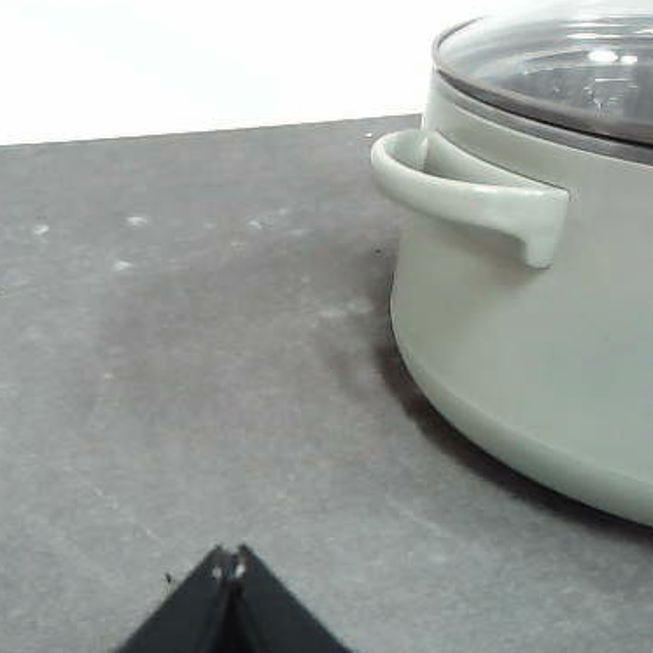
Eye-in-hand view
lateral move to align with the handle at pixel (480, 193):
right by 0.075 m
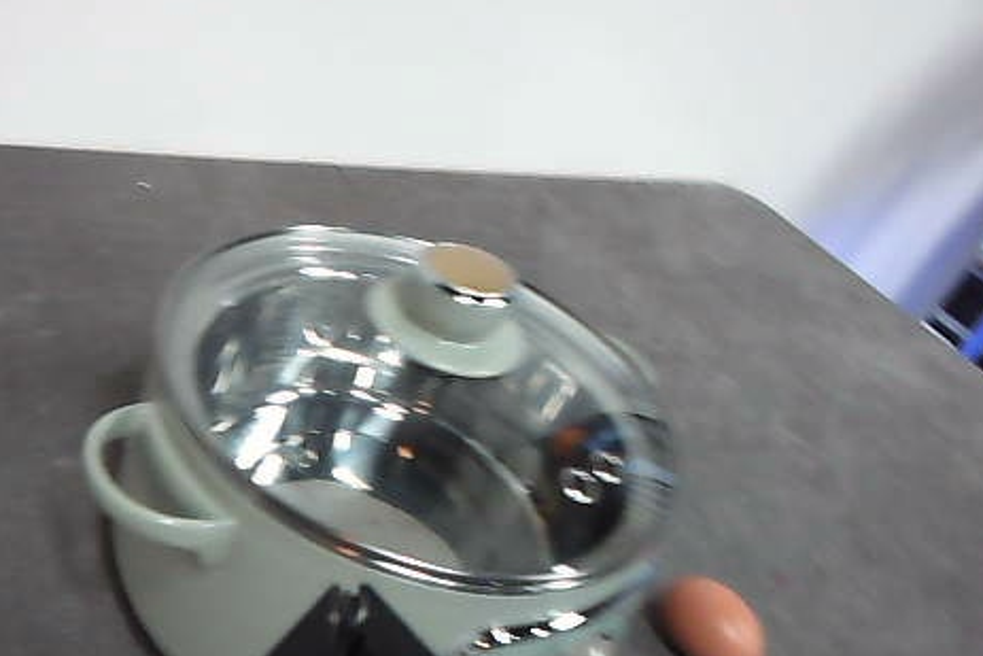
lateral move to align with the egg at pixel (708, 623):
right by 0.193 m
